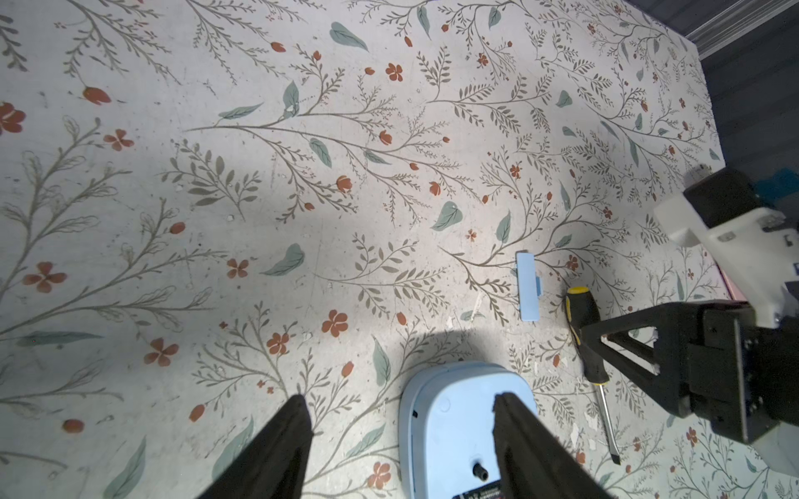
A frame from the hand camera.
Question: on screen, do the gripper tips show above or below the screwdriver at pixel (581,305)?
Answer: below

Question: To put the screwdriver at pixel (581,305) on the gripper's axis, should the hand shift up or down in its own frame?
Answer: down

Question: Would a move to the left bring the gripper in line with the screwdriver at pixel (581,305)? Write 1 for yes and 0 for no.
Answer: 0

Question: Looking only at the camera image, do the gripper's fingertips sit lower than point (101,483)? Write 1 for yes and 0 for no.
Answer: 0

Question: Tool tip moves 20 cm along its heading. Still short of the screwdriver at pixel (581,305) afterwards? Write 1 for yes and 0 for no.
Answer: 0

